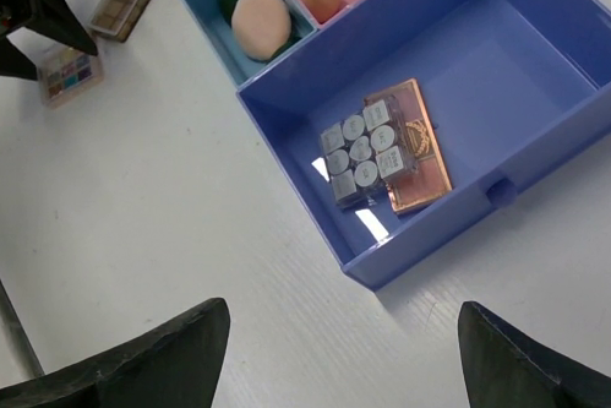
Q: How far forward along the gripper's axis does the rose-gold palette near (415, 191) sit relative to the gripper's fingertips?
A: Approximately 0.183 m
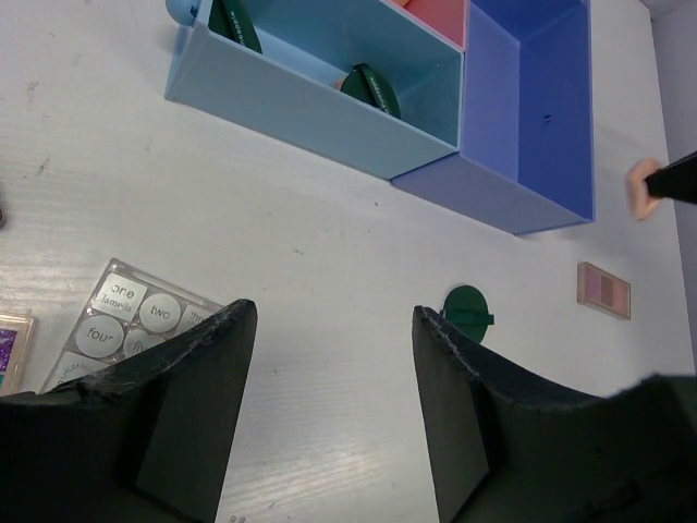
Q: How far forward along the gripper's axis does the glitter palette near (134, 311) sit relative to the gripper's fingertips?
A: Approximately 0.034 m
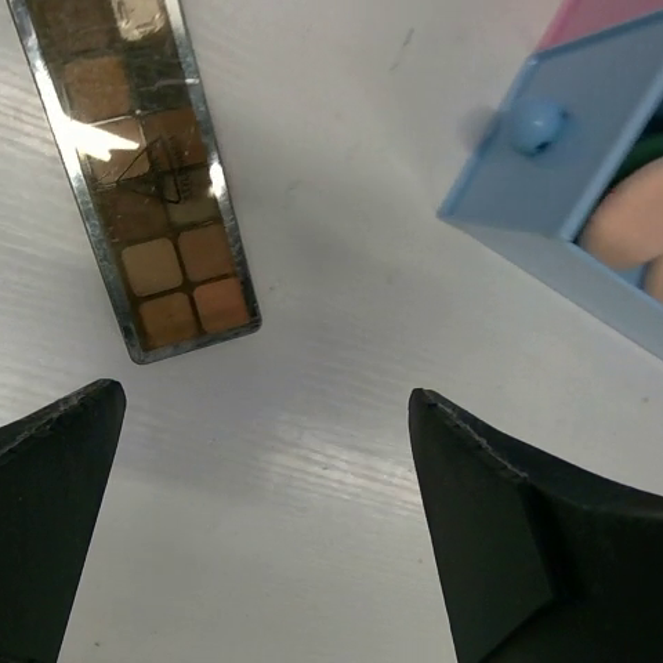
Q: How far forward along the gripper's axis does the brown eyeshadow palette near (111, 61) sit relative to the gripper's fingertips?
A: Approximately 0.102 m
